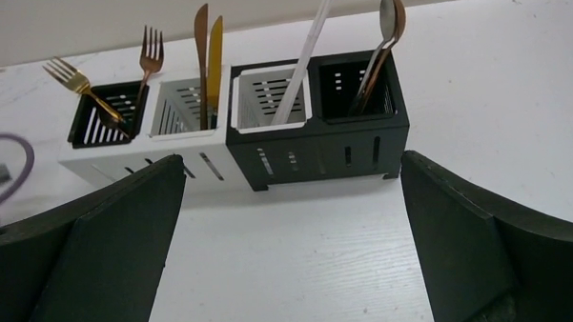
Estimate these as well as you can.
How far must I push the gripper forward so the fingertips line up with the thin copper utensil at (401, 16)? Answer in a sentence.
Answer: Along the tool axis, the thin copper utensil at (401, 16) sits beyond the tool tip by 24.5 centimeters.
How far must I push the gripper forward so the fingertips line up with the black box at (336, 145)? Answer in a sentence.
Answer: Along the tool axis, the black box at (336, 145) sits beyond the tool tip by 14.7 centimeters.
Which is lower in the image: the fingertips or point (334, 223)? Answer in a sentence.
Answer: In the image, point (334, 223) appears lower than the fingertips.
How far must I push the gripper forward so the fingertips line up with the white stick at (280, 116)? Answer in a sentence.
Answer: Along the tool axis, the white stick at (280, 116) sits beyond the tool tip by 19.6 centimeters.
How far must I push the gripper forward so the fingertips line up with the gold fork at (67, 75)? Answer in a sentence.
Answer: Along the tool axis, the gold fork at (67, 75) sits beyond the tool tip by 23.5 centimeters.
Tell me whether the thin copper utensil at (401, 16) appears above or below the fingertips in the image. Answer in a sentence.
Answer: The thin copper utensil at (401, 16) appears above the fingertips in the image.
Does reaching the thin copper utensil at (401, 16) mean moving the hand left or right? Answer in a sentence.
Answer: To reach the thin copper utensil at (401, 16), the hand has to go right.
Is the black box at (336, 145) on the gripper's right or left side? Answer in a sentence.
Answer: With the gripper as reference, the black box at (336, 145) sits to the right.
